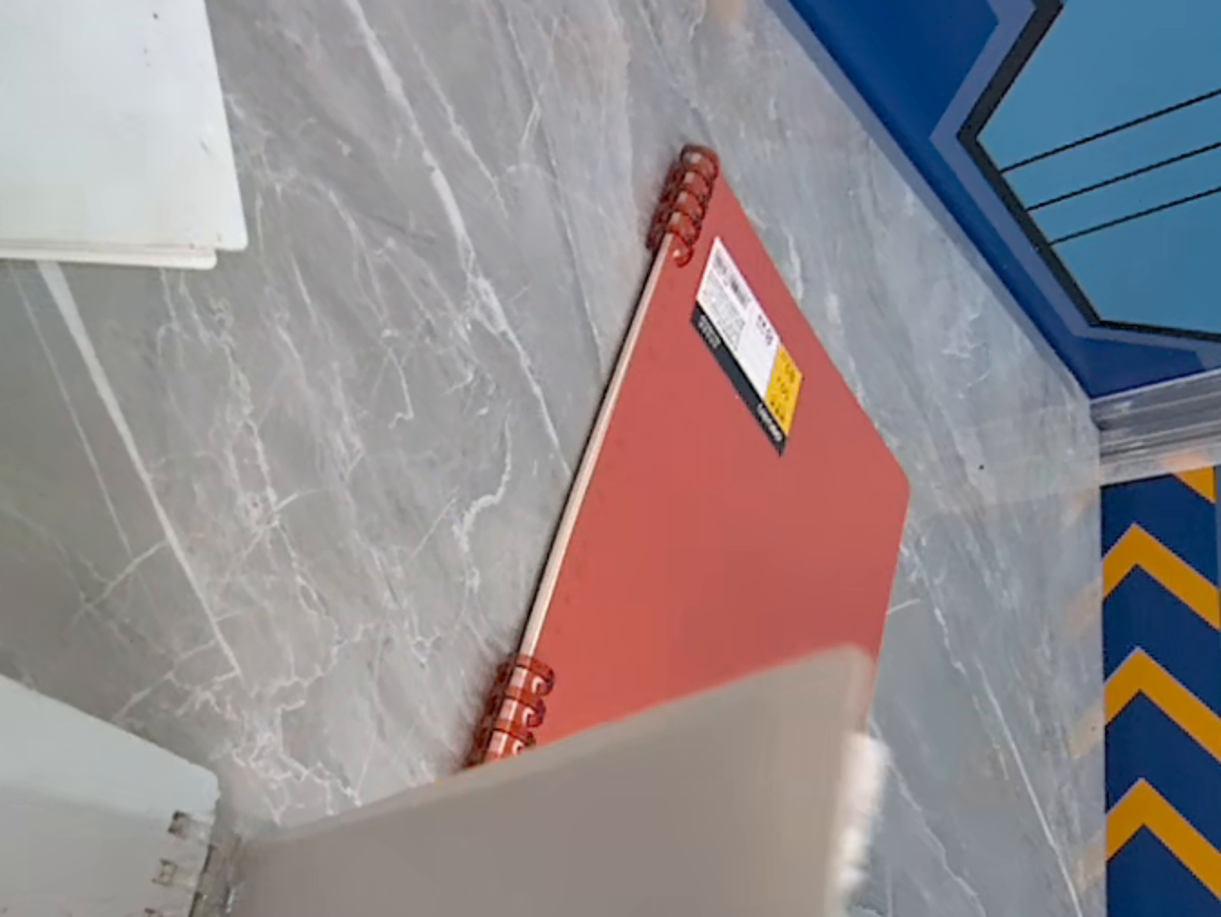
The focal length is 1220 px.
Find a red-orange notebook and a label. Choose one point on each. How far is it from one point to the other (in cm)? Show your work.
Red-orange notebook: at (725, 546), depth ≈ 42.2 cm
Label: at (738, 327), depth ≈ 44.1 cm
Offset in the image plane ≈ 7.6 cm
Depth offset = 44.1 - 42.2 = 1.9 cm
Total distance = √(offset in the image plane² + depth offset²) = √(7.6² + 1.9²) = 7.8 cm
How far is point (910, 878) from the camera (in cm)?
50.9
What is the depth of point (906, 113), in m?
0.61
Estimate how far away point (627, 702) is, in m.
0.37
